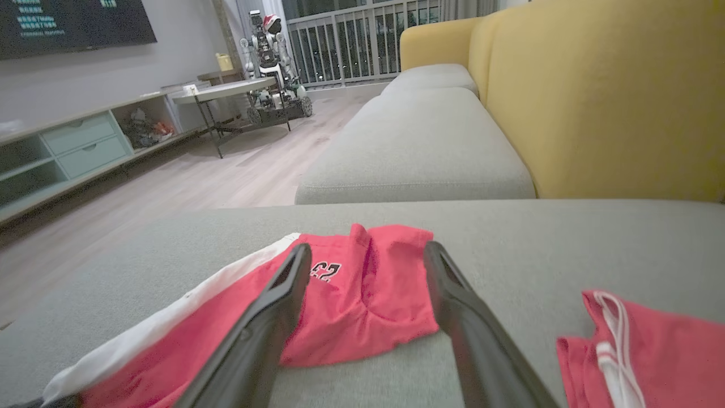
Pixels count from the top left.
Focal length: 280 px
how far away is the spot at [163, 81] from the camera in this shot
Approximately 100.0 inches
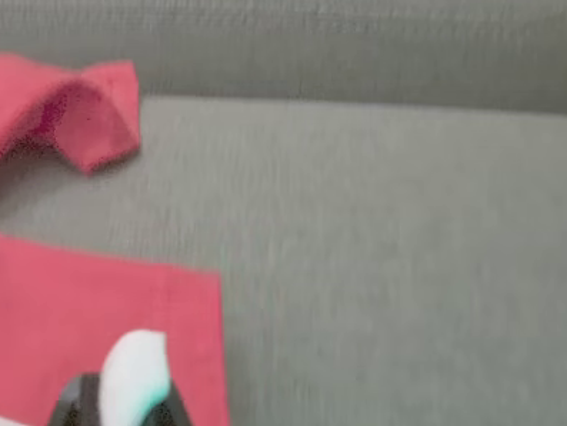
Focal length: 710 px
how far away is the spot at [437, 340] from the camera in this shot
Approximately 8.6 inches
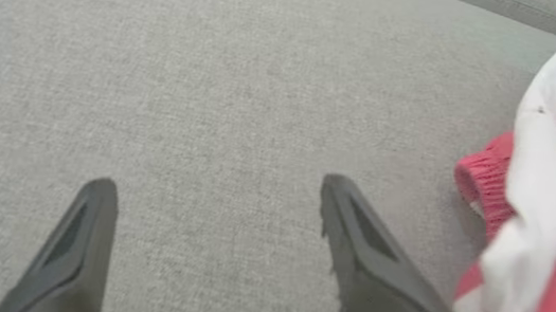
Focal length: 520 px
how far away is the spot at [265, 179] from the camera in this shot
Approximately 8.7 inches
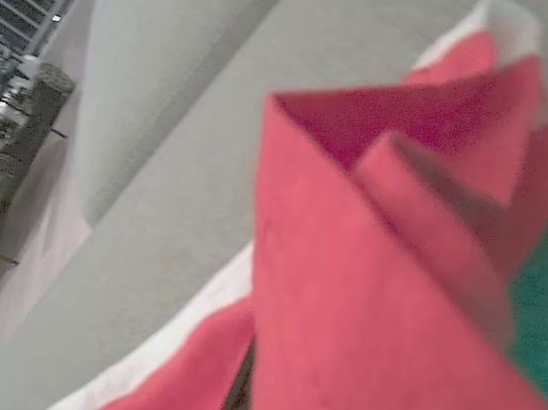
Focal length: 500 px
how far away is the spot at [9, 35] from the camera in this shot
Approximately 158.8 inches
